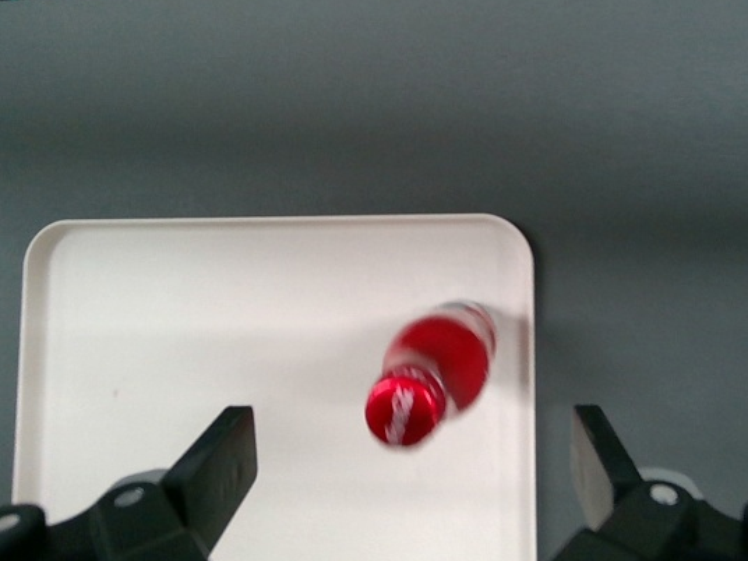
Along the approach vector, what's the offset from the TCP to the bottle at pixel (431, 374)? That'd be 2 in.
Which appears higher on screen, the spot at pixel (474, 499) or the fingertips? The fingertips are higher in the image.
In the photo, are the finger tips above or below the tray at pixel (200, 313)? In the photo, the finger tips are below the tray at pixel (200, 313).
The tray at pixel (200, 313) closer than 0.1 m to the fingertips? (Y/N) N
